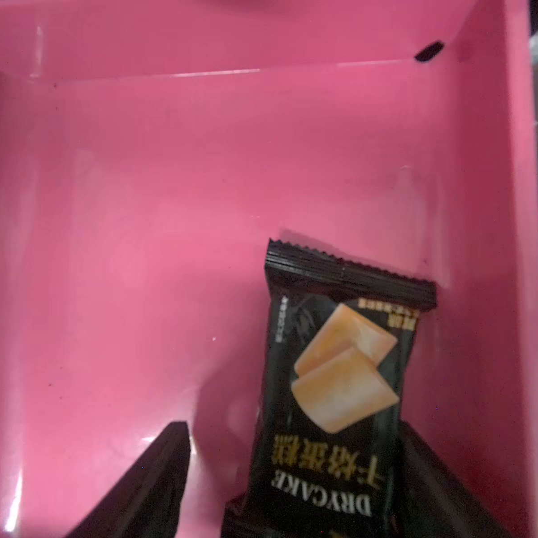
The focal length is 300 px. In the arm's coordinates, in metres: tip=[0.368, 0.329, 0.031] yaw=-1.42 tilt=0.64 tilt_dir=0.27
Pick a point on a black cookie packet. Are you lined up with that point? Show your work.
Black cookie packet: at (337, 372)
Going straight down, the gripper lands at: (286, 437)
Error right in the picture ≈ 0.015 m
Error up in the picture ≈ 0.021 m
Picture right, in the arm's axes = (cos(yaw), sin(yaw)) = (cos(-1.42), sin(-1.42)) = (0.150, -0.989)
Picture up, in the arm's axes = (-sin(yaw), cos(yaw)) = (0.989, 0.150)
Move = error right × picture right + error up × picture up = 0.015 × (0.150, -0.989) + 0.021 × (0.989, 0.150) = (0.023, -0.012) m
New position = tip + move = (0.368, 0.329) + (0.023, -0.012) = (0.391, 0.317) m
Length of the move = √(0.023² + (-0.012)²) = 0.026 m
Lined up (within 0.02 m)? 0.026 ≥ 0.02, so no
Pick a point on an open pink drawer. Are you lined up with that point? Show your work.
Open pink drawer: at (95, 233)
Going straight down, the gripper lands at: (286, 437)
Error right in the picture ≈ -0.071 m
Error up in the picture ≈ 0.063 m
Picture right, in the arm's axes = (cos(yaw), sin(yaw)) = (cos(-1.42), sin(-1.42)) = (0.150, -0.989)
Picture up, in the arm's axes = (-sin(yaw), cos(yaw)) = (0.989, 0.150)
Move = error right × picture right + error up × picture up = -0.071 × (0.150, -0.989) + 0.063 × (0.989, 0.150) = (0.052, 0.080) m
New position = tip + move = (0.368, 0.329) + (0.052, 0.080) = (0.420, 0.409) m
Length of the move = √(0.052² + 0.080²) = 0.095 m
Lined up (within 0.02 m)? 0.095 ≥ 0.02, so no
